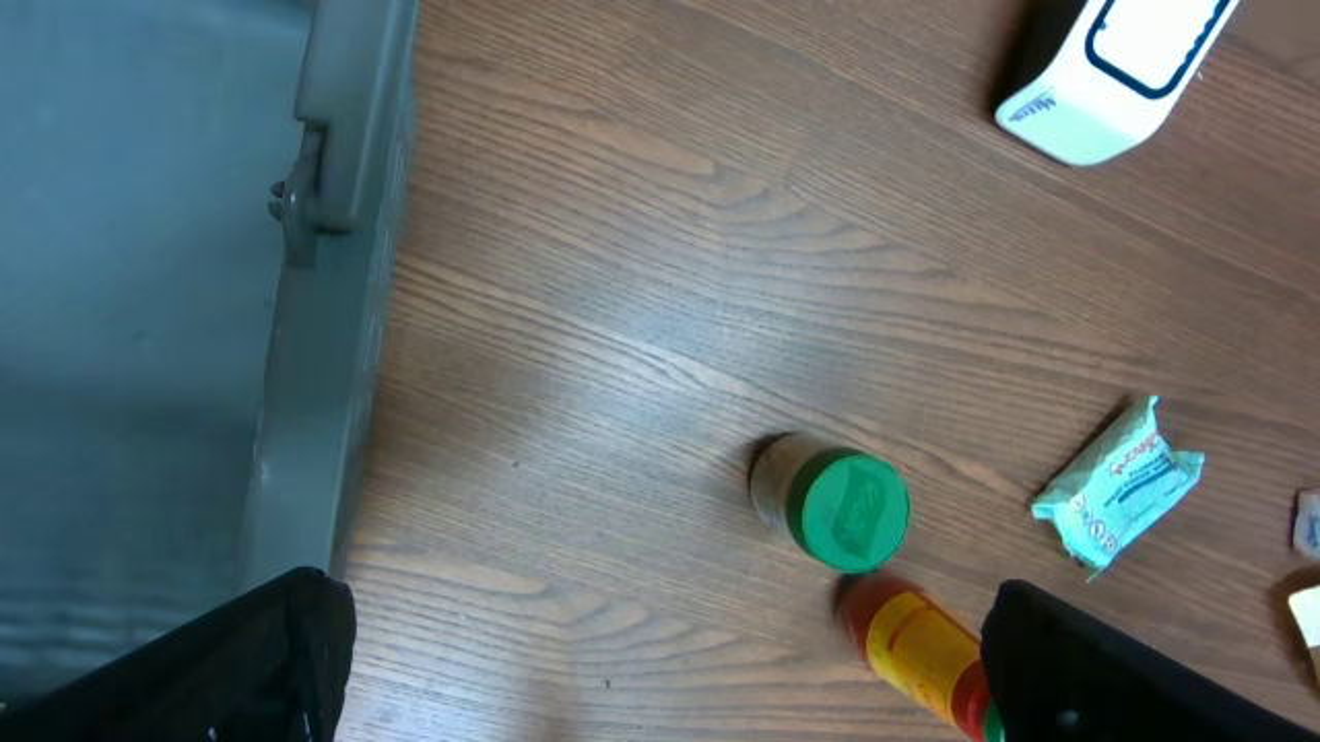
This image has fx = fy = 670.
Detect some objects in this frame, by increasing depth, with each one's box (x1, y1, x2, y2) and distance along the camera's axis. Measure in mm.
gray plastic bin: [0, 0, 417, 703]; 361 mm
jar with green lid: [749, 433, 912, 573]; 364 mm
red and yellow bottle: [839, 575, 1002, 742]; 400 mm
light blue snack packet: [1031, 396, 1204, 573]; 477 mm

